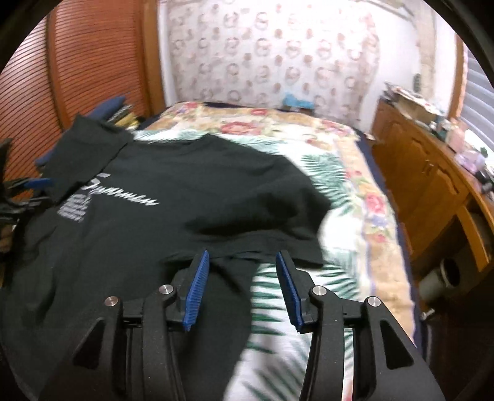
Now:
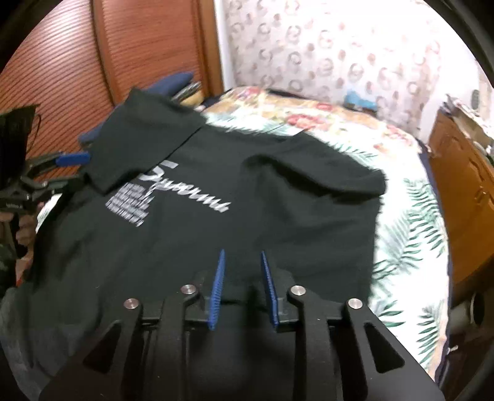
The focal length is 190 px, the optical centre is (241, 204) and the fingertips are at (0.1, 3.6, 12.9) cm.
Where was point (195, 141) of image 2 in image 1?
[124, 154]
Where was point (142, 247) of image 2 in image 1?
[83, 238]
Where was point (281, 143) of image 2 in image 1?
[188, 146]
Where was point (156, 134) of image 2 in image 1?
[93, 152]
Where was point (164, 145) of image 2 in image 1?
[98, 160]
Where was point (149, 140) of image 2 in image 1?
[89, 158]
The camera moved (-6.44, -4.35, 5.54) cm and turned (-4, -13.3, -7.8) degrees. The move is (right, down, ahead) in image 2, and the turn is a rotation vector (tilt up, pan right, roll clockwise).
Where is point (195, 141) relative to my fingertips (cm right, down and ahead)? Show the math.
Same point in image 1: (124, 154)
Lens distortion: too large to triangulate
Estimated depth ≈ 28.7 cm
Right of the camera ≈ -7.4 cm
Down from the camera ≈ -10.1 cm
Offset = (right, down, depth) - fingertips = (-7.4, -10.1, 28.7) - (0.1, 3.6, 12.9) = (-7.5, -13.7, 15.8) cm
Between the fingers? no
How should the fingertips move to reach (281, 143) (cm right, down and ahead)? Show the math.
Same point in image 1: (188, 146)
Lens distortion: too large to triangulate
Estimated depth ≈ 27.4 cm
Right of the camera ≈ 6.0 cm
Down from the camera ≈ -9.3 cm
Offset = (right, down, depth) - fingertips = (6.0, -9.3, 27.4) - (0.1, 3.6, 12.9) = (5.9, -12.9, 14.5) cm
Between the fingers? no
